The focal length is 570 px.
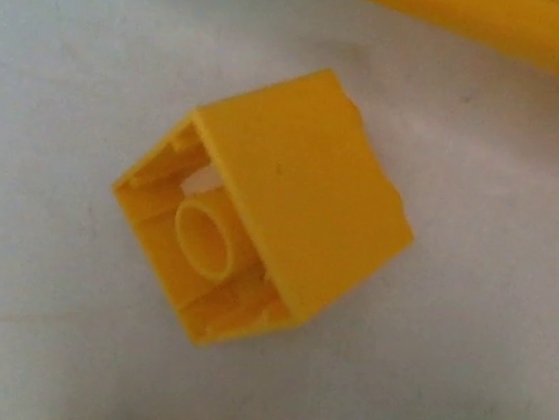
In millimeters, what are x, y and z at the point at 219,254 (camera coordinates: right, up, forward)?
(-9, -7, 88)

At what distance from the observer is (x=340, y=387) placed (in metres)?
0.105

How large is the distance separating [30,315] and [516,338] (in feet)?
0.301

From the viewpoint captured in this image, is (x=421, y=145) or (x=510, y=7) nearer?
(x=510, y=7)

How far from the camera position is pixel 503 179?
0.103 m

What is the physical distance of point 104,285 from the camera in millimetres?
106

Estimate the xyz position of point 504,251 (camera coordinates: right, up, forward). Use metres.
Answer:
(0.042, -0.008, 0.104)

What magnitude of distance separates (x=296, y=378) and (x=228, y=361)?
0.043 ft

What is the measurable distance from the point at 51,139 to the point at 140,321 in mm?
38

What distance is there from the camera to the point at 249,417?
0.347ft

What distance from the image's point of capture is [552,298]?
10.4 cm

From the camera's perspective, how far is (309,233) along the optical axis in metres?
0.078

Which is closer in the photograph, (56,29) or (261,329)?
(261,329)

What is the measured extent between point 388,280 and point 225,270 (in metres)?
0.034

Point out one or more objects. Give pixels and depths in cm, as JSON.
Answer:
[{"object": "yellow brick", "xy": [264, 207], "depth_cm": 7.5}]

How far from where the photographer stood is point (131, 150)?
105 millimetres

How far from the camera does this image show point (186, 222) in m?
0.089

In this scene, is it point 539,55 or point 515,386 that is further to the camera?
point 515,386
